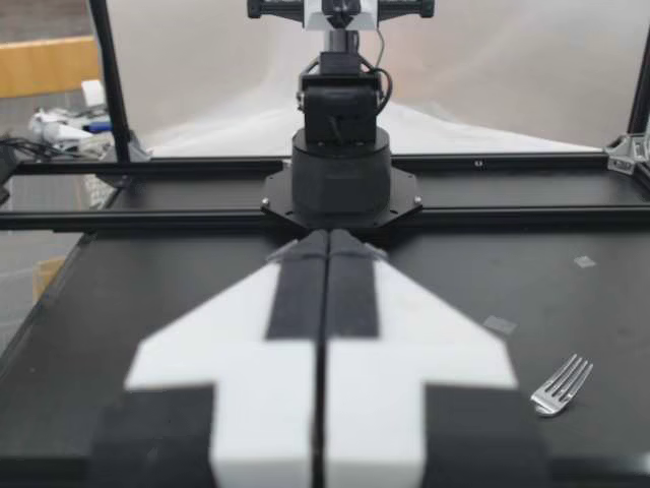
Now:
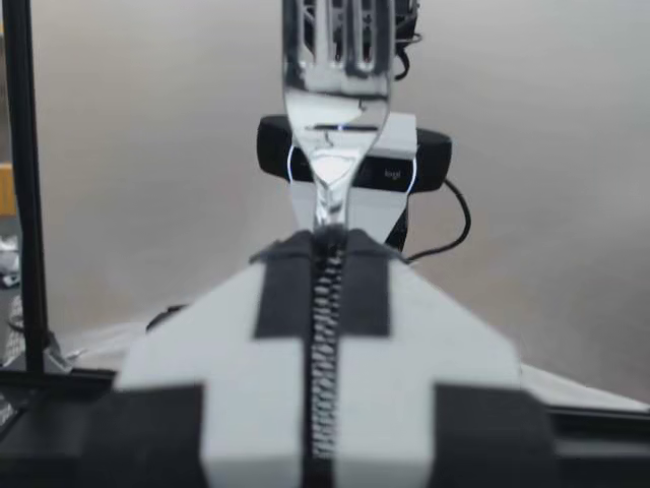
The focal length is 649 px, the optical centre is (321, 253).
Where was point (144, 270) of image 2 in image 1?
[195, 79]
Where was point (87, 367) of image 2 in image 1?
[162, 156]
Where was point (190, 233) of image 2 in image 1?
[227, 45]
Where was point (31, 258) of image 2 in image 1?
[110, 71]
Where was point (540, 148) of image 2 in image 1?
out of view
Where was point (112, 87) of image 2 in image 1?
out of view
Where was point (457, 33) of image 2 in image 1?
out of view
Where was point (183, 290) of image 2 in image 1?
[227, 94]
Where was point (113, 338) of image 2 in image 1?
[177, 137]
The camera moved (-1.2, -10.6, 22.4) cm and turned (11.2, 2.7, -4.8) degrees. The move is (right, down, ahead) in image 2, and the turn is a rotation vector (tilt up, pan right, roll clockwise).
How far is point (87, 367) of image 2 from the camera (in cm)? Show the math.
In image 1: (162, 156)
Lens distortion: small
With the camera's turn undone = (162, 156) rotated by (-11.2, -2.7, 4.8) degrees = (135, 269)
Parallax in y = 269 - 367 = -98 px
Pixels from centre = 269 - 253 = 16 px
Depth = (focal length · move down - pixels from centre · move ahead) / parallax = (649 · (-10.6) - 16 · 22.4) / (-98) = (-6879.4 - 358.4) / (-98) = -7237.8 / (-98) = 73.9 cm
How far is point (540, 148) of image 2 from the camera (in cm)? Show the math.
In image 1: out of view, so can't triangulate
Estimated depth ≈ 75.7 cm
